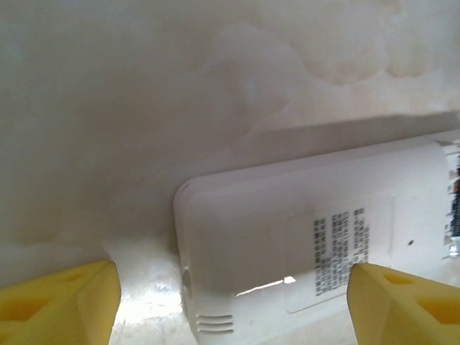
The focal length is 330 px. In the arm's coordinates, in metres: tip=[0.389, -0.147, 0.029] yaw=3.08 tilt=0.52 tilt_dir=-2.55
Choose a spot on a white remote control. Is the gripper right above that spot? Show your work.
White remote control: pixel (304, 231)
Where the gripper would land: (234, 278)
Gap right in the picture ≈ 0.020 m
Gap up in the picture ≈ 0.013 m
Picture right, in the arm's axes = (cos(yaw), sin(yaw)) = (cos(3.08), sin(3.08)) = (-0.998, 0.062)
Picture up, in the arm's axes = (-sin(yaw), cos(yaw)) = (-0.062, -0.998)
Move = gap right × picture right + gap up × picture up = 0.020 × (-0.998, 0.062) + 0.013 × (-0.062, -0.998) = (-0.021, -0.012) m
New position = tip + move = (0.389, -0.147) + (-0.021, -0.012) = (0.368, -0.159) m
Distance to move = √((-0.021)² + (-0.012)²) = 0.024 m
Lined up (within 0.02 m)? 0.024 ≥ 0.02, so no
